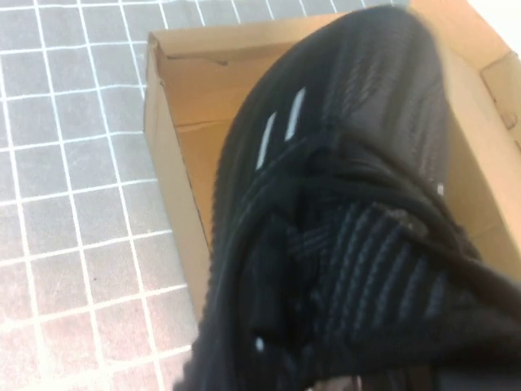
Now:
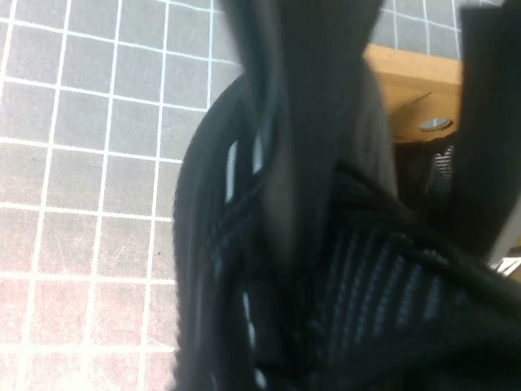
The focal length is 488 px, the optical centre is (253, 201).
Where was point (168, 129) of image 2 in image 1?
[74, 162]
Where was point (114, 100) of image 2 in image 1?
[15, 151]
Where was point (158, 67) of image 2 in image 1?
[49, 109]
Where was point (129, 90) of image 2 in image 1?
[27, 138]
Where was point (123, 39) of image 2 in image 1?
[9, 96]
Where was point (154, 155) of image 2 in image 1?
[66, 190]
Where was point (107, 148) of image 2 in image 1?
[18, 197]
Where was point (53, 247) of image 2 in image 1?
out of view
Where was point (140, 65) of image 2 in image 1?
[32, 113]
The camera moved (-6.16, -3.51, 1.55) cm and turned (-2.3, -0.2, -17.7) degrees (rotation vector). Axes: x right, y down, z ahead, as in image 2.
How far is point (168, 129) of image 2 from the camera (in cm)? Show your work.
Same point in image 1: (74, 162)
Lens distortion: small
Corrected for the turn = (74, 162) rotated by (2.3, 0.2, 17.7) degrees = (98, 90)
Disparity in x = 98 − 168 = -70 px
Pixels from centre = 98 − 253 = -155 px
Depth = (focal length × move right − pixels from centre × move ahead) / disparity = (488 × (-6.16) − (-155) × 1.55) / (-70) = (-3006.08 − (-240.25)) / (-70) = -2765.83 / (-70) = 39.5 cm
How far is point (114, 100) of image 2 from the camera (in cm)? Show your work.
Same point in image 1: (15, 151)
Lens distortion: small
Corrected for the turn = (15, 151) rotated by (2.3, 0.2, 17.7) degrees = (45, 61)
Disparity in x = 45 − 114 = -69 px
Pixels from centre = 45 − 253 = -208 px
Depth = (focal length × move right − pixels from centre × move ahead) / disparity = (488 × (-6.16) − (-208) × 1.55) / (-69) = (-3006.08 − (-322.4)) / (-69) = -2683.68 / (-69) = 38.9 cm
